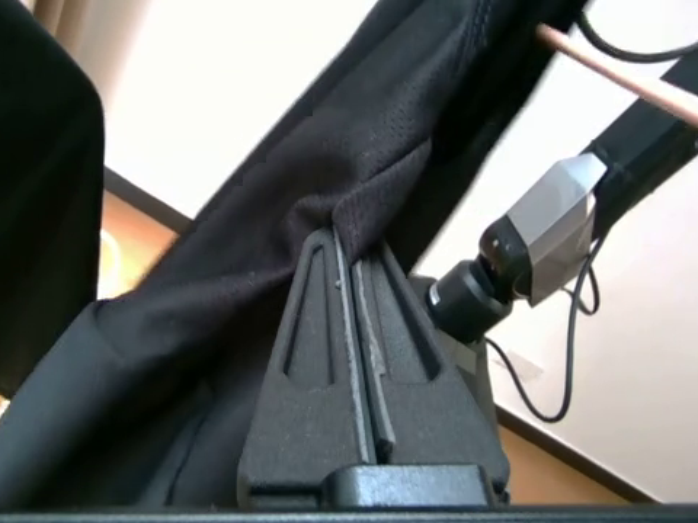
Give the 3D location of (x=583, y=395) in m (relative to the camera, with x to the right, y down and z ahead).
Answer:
(0.881, 0.509, 1.847)

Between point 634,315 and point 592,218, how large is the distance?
1388 mm

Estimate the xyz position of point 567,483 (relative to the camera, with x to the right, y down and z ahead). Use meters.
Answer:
(0.878, 0.898, 1.965)

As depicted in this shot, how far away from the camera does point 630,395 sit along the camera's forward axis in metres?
1.811

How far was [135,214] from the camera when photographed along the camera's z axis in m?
1.858

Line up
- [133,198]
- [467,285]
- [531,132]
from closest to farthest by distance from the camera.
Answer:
[467,285] < [531,132] < [133,198]

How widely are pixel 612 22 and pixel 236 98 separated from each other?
1109 mm

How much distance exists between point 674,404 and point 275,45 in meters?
1.886

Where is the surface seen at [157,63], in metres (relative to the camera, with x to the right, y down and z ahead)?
(-0.658, -0.683, 1.556)

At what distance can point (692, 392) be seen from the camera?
1.759m

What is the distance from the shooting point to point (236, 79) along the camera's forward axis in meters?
1.549

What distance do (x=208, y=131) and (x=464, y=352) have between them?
140.1 centimetres

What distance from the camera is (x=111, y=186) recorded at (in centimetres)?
183.6

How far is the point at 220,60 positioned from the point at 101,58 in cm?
40.7

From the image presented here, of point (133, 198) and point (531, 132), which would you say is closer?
point (531, 132)

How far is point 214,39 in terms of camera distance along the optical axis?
1495 mm

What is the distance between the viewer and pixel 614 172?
445 millimetres

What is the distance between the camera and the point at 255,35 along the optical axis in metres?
1.473

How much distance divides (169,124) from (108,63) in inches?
10.89

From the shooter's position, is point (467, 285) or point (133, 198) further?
point (133, 198)

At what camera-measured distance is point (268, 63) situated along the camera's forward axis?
150.7 cm

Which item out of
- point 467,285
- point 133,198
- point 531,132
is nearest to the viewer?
point 467,285
